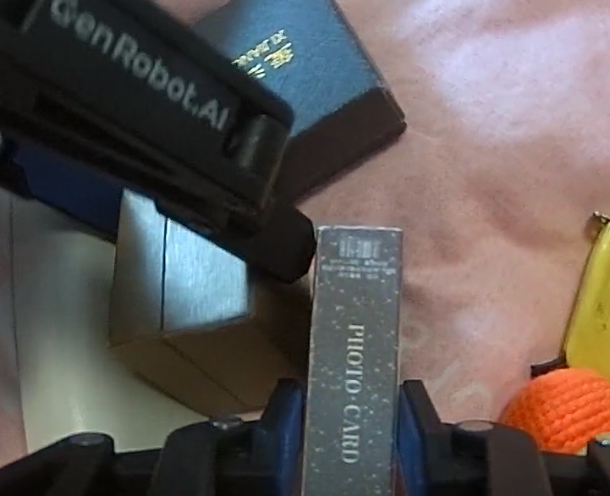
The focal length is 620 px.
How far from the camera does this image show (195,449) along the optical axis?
0.088m

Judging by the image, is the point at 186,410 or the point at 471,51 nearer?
the point at 186,410

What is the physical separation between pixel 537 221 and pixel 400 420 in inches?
4.46

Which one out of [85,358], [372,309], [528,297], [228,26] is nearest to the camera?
[372,309]

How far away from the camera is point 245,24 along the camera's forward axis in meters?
0.225

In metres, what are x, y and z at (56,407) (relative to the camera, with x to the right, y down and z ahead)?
(-0.074, 0.047, 0.174)

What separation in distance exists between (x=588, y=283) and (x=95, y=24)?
0.562 ft

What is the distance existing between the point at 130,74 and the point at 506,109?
157 millimetres

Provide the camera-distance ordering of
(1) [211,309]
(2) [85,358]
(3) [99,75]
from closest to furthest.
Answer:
(3) [99,75] < (1) [211,309] < (2) [85,358]

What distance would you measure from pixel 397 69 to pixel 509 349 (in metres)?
0.108

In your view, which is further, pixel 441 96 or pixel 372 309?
pixel 441 96

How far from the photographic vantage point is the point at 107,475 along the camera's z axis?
8.5cm

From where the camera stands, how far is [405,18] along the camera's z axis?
0.233m

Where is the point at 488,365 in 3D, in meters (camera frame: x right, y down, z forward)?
(0.058, 0.037, 0.193)

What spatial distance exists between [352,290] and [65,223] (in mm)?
111

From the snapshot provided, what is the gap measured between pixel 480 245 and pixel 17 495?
166mm

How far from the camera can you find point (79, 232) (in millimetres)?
198

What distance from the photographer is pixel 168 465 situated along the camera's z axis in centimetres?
8.3

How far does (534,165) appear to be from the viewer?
8.14 inches

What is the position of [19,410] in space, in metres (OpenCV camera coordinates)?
(-0.087, 0.049, 0.176)

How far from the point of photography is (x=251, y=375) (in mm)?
174

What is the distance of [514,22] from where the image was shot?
0.720ft

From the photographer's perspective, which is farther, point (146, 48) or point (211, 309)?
point (211, 309)
